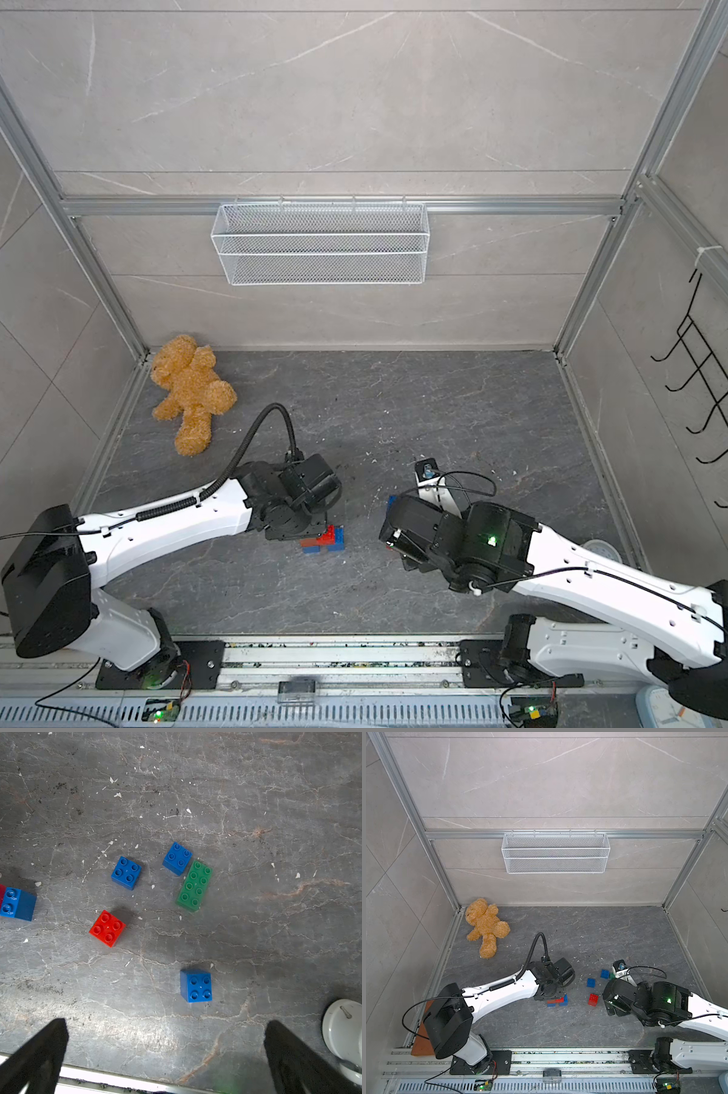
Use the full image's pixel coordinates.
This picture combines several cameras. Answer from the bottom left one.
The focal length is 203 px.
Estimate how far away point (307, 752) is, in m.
0.38
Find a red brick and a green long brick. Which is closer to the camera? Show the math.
Red brick: at (108, 928), depth ≈ 24.6 cm
Green long brick: at (194, 885), depth ≈ 28.9 cm
Comparison: 24.6 < 28.9
Closer: red brick
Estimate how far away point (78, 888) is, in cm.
28.4
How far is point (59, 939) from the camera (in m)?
0.27
